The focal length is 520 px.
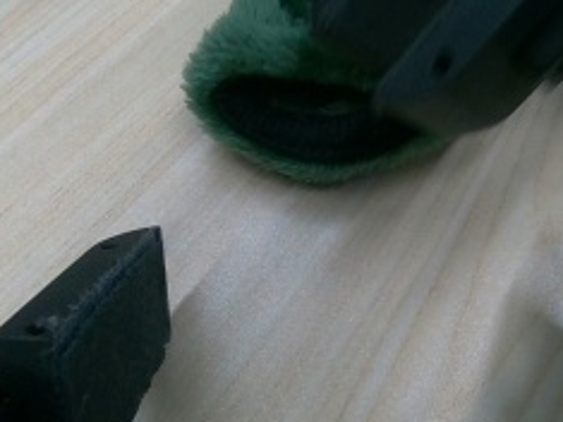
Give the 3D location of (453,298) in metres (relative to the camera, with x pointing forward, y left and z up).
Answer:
(0.105, -0.036, -0.018)

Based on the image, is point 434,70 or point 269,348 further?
point 269,348

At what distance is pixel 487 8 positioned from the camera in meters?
0.067

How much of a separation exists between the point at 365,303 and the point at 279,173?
0.036 metres

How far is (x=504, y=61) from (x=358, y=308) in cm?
5.5

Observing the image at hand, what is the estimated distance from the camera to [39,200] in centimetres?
12.4

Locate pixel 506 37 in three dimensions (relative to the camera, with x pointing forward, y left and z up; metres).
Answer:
(0.068, -0.030, 0.023)

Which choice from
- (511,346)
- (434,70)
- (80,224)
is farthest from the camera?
(80,224)

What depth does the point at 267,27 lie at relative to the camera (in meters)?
0.101

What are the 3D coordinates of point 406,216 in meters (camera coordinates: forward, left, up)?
(0.115, -0.028, -0.001)

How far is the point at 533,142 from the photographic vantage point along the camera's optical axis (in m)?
0.122

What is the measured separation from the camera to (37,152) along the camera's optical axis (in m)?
0.131

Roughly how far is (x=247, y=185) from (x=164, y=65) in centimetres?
4.5

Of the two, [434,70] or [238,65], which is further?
[238,65]

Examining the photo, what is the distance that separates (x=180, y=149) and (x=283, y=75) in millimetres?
38

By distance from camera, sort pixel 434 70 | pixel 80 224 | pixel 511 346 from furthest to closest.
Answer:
pixel 80 224 > pixel 511 346 > pixel 434 70

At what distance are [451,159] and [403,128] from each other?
0.069ft

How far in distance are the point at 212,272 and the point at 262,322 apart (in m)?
0.016

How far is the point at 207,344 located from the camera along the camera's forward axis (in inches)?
4.11

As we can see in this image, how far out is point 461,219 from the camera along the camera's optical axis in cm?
11.3

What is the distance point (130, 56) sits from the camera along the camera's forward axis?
14.5 centimetres

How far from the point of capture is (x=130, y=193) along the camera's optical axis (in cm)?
12.3

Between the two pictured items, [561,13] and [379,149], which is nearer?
[561,13]
